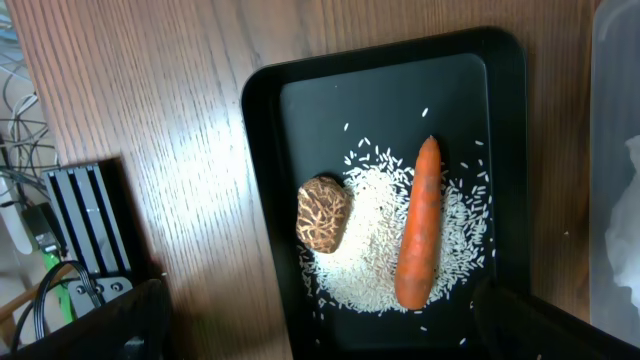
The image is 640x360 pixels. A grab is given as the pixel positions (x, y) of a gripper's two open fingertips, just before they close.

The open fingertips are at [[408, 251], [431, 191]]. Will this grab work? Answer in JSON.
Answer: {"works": false, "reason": "too_narrow"}

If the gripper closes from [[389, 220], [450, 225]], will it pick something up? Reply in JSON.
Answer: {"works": true}

